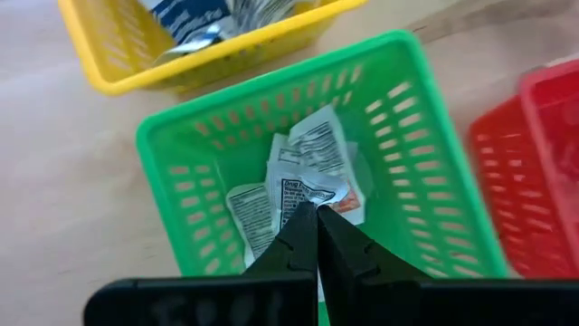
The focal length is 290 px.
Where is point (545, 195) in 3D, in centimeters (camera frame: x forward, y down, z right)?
(11.9, 1.2, 10.4)

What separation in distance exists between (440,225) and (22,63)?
24.0 centimetres

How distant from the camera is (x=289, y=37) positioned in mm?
131

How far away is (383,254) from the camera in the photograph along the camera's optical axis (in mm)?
68

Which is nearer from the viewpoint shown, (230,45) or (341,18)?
(230,45)

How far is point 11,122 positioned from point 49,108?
0.023 meters

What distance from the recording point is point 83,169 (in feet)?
0.538

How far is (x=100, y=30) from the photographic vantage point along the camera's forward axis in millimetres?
120

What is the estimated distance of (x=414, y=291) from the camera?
0.126 feet

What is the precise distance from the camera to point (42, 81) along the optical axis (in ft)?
0.541

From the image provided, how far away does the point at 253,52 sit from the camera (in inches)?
5.24

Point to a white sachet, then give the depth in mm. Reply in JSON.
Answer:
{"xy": [308, 188], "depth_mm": 148}

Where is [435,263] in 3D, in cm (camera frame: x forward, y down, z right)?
(15.0, 5.0, 7.4)

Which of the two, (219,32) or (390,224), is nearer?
(219,32)

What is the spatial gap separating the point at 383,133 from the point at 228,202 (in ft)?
0.297

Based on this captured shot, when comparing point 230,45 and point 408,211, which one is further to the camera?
point 408,211

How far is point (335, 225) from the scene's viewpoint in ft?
0.281

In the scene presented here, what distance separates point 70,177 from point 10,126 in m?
0.045
